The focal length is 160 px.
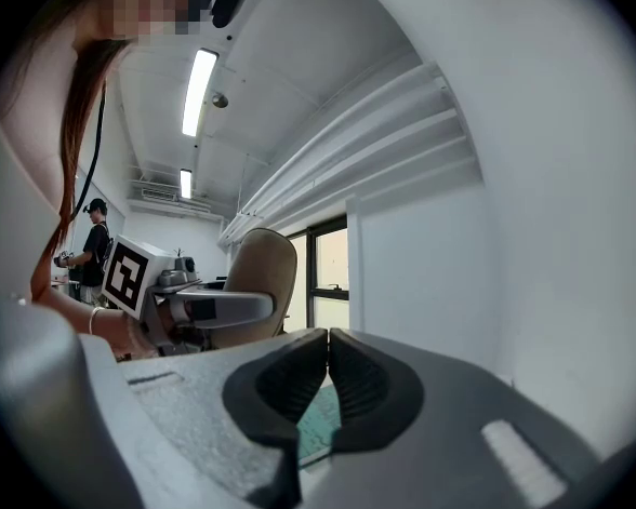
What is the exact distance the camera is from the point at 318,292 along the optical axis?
2.11 meters

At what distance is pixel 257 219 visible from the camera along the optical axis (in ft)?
8.90

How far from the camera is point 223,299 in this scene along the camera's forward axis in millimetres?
146

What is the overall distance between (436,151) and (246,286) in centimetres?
135.0

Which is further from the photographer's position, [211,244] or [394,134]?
[211,244]

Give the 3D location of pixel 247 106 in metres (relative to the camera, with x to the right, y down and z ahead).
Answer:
(-1.058, -2.109, 1.748)

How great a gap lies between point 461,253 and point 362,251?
0.72 metres

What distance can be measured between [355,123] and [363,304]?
1298 mm

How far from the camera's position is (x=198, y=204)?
4.22m

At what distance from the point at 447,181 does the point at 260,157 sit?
322.2 cm

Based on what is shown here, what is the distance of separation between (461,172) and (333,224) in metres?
1.44

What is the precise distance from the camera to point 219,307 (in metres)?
0.14

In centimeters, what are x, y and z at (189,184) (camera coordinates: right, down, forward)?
(-278.8, -147.8, 286.9)

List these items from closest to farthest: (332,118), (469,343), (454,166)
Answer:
1. (469,343)
2. (454,166)
3. (332,118)

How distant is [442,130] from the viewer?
756mm

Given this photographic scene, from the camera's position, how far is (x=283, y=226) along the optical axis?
2375 mm

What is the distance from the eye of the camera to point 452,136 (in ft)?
2.45

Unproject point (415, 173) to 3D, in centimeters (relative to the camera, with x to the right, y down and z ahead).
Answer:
(69.6, -58.0, 97.2)

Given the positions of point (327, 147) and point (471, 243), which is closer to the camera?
point (471, 243)

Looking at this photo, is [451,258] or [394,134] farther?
[394,134]

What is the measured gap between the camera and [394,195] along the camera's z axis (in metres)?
1.11

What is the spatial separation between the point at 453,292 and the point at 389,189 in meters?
0.85

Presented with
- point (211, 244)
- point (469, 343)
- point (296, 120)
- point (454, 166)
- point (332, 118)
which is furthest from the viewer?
point (211, 244)
